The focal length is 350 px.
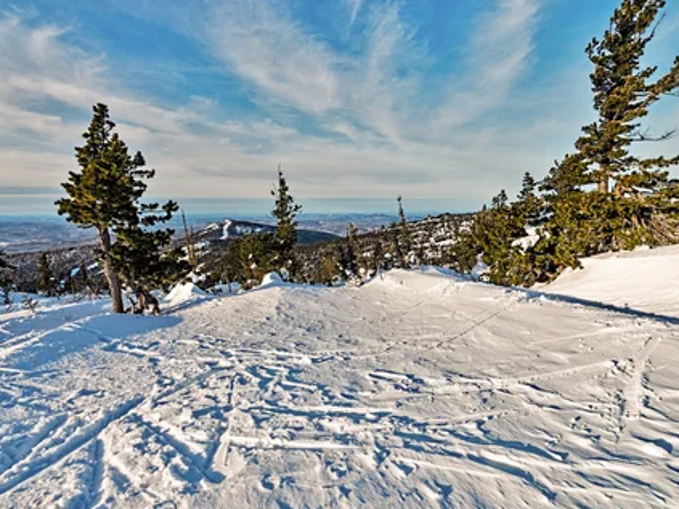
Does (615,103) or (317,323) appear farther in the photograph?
(615,103)

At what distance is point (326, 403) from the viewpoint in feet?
16.3

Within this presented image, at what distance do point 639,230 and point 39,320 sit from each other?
934 inches

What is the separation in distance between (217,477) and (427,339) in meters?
5.42

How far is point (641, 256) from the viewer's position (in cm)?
1466

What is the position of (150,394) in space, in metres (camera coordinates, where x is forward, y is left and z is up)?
(5.33, 2.96, -2.15)

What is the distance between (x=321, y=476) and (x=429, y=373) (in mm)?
2968

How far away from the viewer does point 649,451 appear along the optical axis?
356 cm

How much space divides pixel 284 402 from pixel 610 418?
3933 millimetres

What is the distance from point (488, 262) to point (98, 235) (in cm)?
2163

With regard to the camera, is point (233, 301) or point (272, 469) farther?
point (233, 301)

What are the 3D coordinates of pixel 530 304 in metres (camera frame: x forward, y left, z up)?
(9.76, -5.07, -1.32)

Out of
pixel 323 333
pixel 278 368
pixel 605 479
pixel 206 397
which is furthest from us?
pixel 323 333

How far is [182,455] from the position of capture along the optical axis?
3.79 metres

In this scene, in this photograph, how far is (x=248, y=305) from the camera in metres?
11.9

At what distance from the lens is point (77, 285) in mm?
57444

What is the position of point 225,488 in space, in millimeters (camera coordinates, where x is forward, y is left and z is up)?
(3244, 1065, -2139)

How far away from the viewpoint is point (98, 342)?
26.0 feet

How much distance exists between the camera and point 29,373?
19.5 feet

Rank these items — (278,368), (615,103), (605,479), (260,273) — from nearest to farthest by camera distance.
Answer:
(605,479)
(278,368)
(615,103)
(260,273)

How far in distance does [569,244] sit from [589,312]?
10.2 metres

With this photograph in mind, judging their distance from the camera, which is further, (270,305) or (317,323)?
(270,305)

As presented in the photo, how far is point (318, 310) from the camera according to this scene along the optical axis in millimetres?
11411
